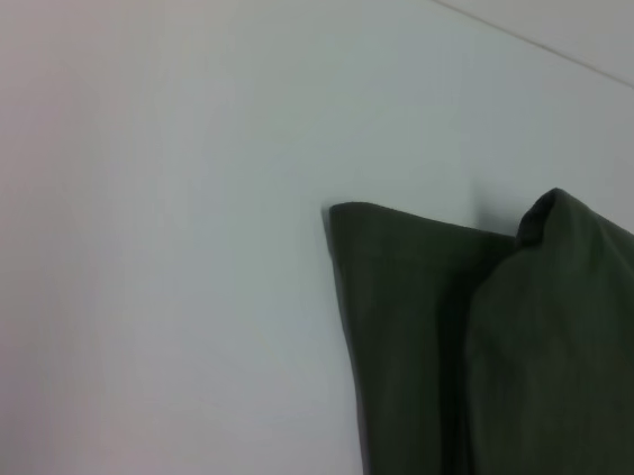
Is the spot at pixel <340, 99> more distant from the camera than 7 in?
yes

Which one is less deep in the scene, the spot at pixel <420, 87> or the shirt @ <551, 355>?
the shirt @ <551, 355>

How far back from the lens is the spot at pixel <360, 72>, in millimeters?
~279 mm

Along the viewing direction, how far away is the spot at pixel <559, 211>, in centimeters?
~24.5 cm

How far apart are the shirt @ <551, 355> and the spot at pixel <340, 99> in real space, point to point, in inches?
~4.8 in

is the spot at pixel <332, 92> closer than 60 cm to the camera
yes

